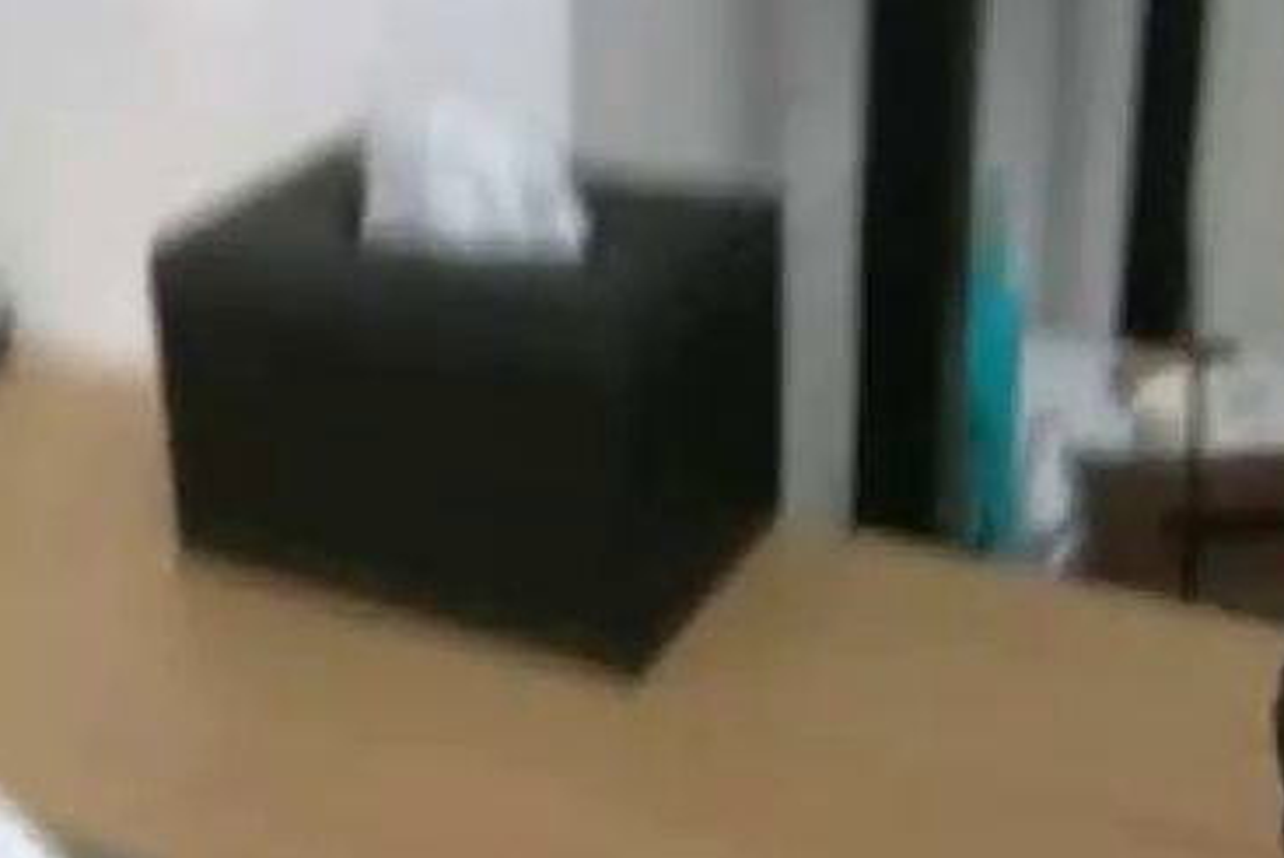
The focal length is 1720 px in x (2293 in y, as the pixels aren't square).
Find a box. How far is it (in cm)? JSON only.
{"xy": [523, 453], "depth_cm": 55.6}
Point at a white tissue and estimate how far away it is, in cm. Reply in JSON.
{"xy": [467, 180], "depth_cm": 59.5}
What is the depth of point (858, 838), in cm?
49.0
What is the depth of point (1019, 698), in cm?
53.6
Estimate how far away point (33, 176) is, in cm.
83.6
